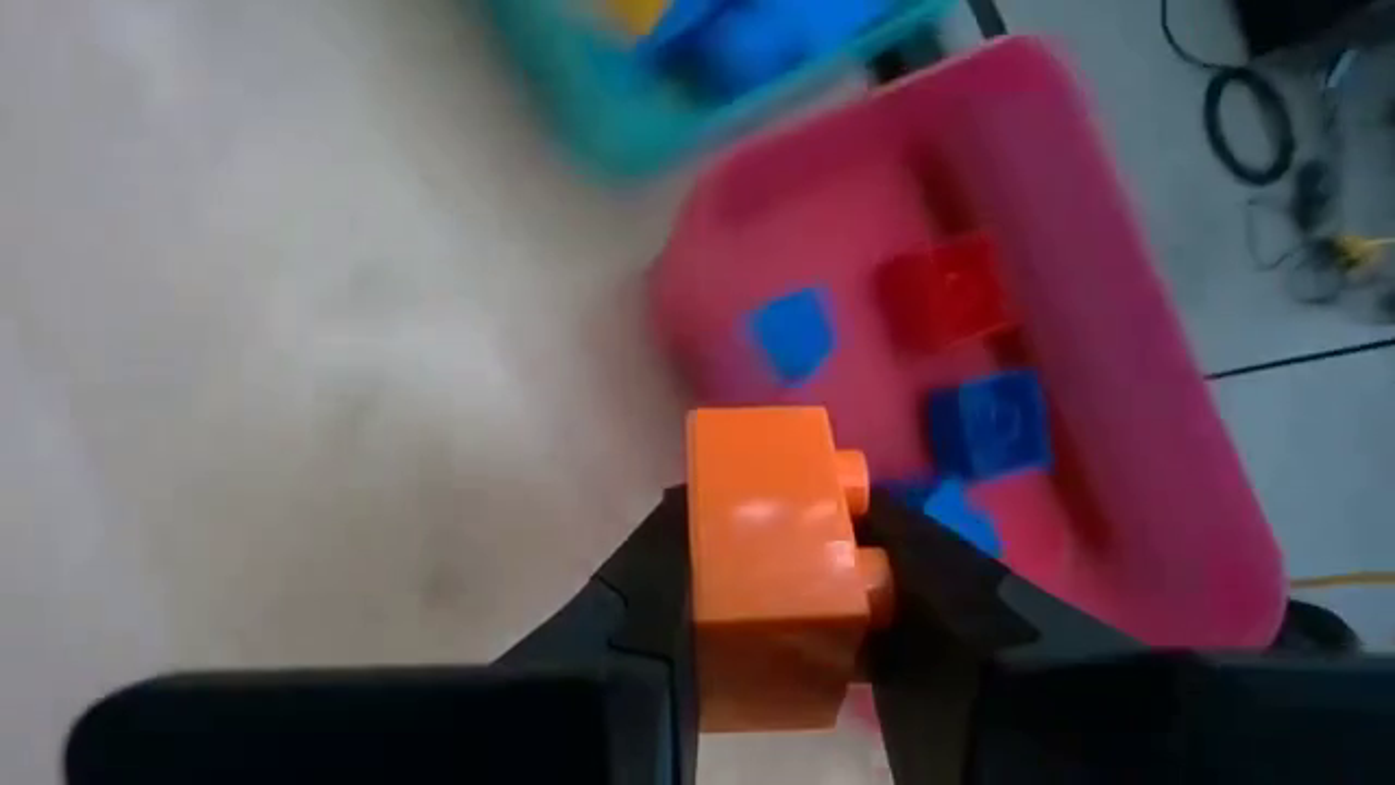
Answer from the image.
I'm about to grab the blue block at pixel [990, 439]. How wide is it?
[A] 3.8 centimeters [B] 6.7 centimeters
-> [A] 3.8 centimeters
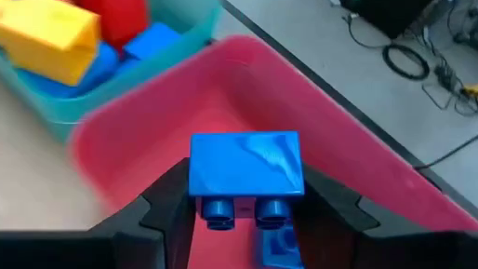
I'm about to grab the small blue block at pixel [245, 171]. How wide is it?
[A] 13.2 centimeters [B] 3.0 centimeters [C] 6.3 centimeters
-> [B] 3.0 centimeters
